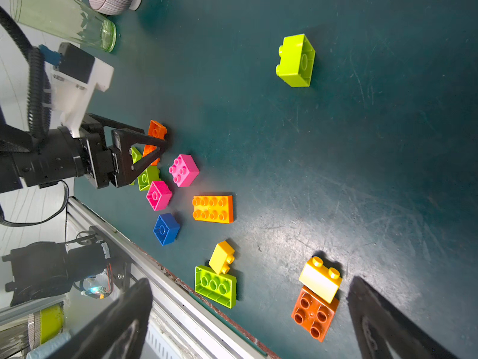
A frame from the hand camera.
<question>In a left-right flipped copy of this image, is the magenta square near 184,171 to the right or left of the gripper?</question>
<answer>right</answer>
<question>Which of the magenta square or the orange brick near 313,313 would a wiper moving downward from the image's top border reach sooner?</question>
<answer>the magenta square</answer>
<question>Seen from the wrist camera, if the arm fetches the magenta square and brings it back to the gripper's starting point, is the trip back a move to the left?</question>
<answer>no</answer>
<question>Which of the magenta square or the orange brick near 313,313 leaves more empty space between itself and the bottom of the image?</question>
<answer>the magenta square</answer>
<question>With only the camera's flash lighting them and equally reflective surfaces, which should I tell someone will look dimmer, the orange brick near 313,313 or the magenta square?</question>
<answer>the magenta square</answer>
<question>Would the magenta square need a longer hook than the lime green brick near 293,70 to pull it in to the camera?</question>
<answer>yes</answer>
